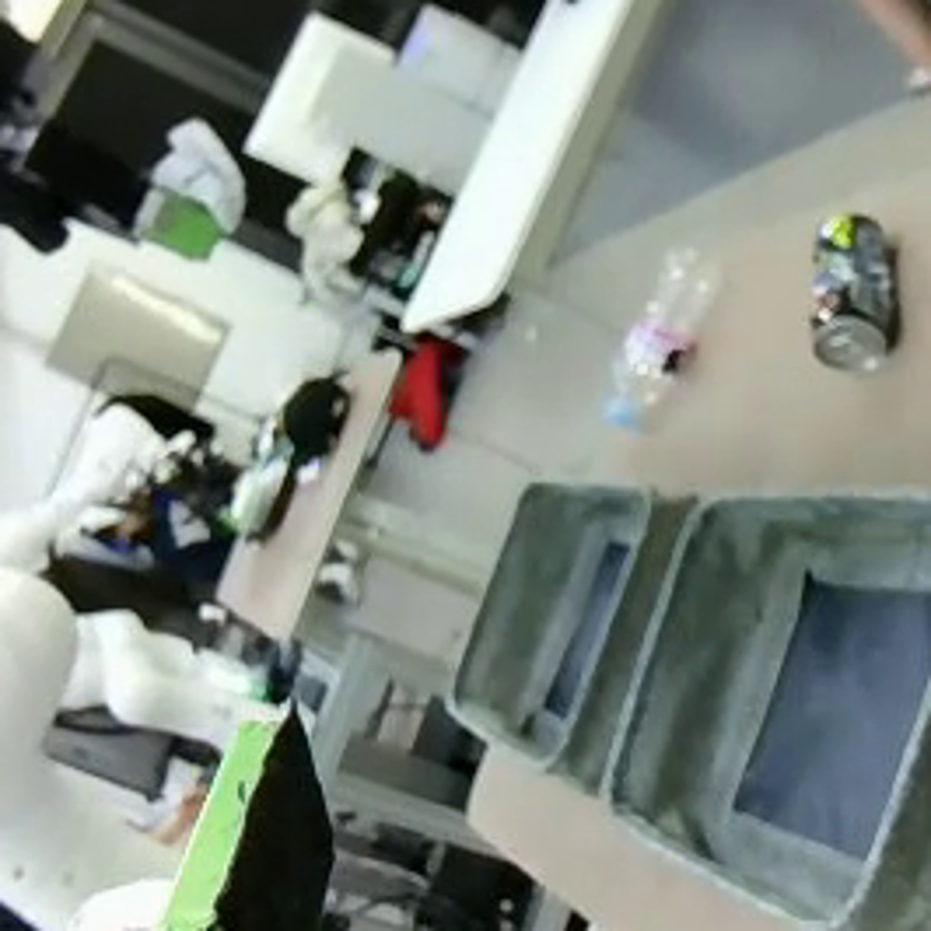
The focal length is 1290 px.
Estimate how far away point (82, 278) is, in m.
6.050
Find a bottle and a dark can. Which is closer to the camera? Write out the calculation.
Bottle: pixel (666, 337), depth ≈ 115.4 cm
Dark can: pixel (852, 295), depth ≈ 86.3 cm
Compare the depths: 86.3 < 115.4
Answer: dark can
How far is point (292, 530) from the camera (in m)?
2.582
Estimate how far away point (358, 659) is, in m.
2.368
